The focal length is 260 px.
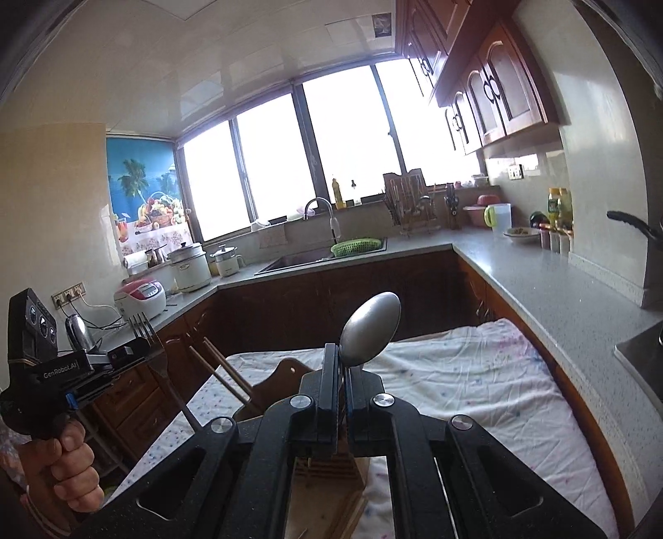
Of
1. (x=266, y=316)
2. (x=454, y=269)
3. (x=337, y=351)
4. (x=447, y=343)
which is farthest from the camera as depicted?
(x=266, y=316)

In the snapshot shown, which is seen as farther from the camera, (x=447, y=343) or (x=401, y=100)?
(x=401, y=100)

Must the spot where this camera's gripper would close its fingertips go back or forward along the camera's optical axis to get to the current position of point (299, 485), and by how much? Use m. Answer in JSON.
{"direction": "forward", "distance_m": 0.146}

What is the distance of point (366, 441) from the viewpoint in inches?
2.56

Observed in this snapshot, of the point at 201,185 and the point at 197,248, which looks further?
the point at 201,185

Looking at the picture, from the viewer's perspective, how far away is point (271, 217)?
208.4 centimetres

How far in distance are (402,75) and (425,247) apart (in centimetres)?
149.0

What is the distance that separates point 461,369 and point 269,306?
124.2 cm

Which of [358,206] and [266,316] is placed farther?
[358,206]

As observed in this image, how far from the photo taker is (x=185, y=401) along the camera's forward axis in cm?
107.3

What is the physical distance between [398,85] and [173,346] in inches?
92.02

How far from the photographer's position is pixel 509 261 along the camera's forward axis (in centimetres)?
74.1

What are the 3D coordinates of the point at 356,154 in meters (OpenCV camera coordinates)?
(0.152, -0.994, 1.778)

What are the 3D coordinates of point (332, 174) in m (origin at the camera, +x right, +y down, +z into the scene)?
(-0.032, -0.855, 1.864)

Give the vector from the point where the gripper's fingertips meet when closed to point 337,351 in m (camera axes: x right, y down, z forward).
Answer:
(-0.001, -0.007, -0.021)

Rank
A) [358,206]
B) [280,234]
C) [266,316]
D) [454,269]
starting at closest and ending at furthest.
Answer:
[454,269]
[266,316]
[358,206]
[280,234]

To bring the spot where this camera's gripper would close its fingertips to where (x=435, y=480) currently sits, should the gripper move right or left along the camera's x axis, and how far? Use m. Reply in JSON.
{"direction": "right", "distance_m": 0.022}

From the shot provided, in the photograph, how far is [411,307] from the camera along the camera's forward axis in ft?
4.301

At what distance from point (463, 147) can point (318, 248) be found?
1.219m

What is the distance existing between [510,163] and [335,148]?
50.67 inches

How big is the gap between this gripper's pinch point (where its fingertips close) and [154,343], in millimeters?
182

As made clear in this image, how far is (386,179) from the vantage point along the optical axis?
1.542 meters

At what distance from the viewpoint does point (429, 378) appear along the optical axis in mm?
432

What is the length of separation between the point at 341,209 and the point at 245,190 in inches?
36.35

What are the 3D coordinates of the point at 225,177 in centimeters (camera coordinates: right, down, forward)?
(-101.2, -97.1, 202.9)

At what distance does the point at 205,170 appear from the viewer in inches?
80.14

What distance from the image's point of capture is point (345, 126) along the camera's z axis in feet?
5.637
